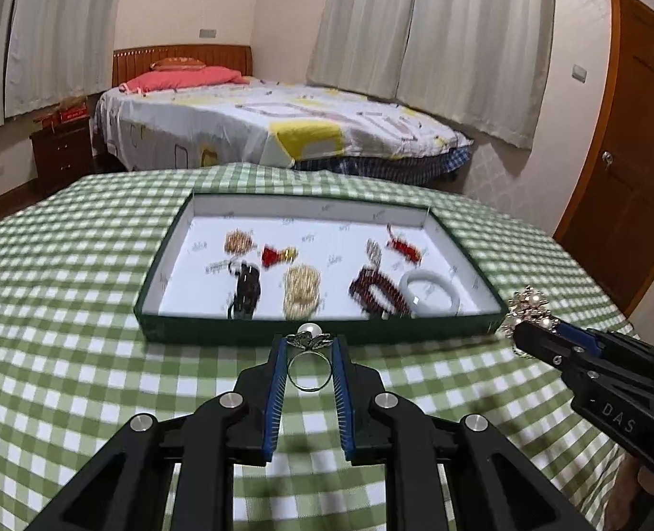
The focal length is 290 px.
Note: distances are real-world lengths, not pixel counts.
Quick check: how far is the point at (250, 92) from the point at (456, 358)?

About 147.8 centimetres.

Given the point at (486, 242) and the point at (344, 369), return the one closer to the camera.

The point at (344, 369).

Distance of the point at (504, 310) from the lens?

About 24.5 centimetres.

